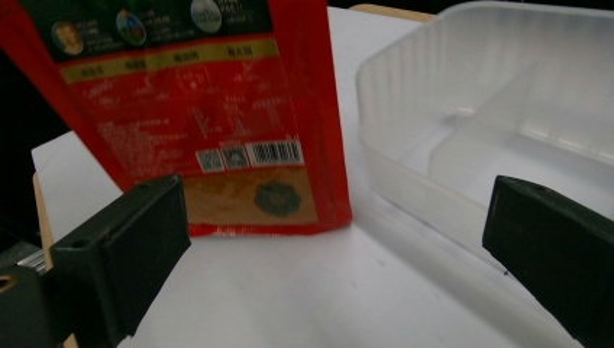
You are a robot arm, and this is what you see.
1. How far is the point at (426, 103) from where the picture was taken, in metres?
approximately 0.257 m
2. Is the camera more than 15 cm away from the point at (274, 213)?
yes
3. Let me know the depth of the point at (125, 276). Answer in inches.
approximately 2.5 in
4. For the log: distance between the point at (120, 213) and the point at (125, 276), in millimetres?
approximately 14 mm
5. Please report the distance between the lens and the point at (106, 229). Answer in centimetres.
approximately 6.2 cm
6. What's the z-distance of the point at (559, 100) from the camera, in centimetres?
approximately 22.4 cm
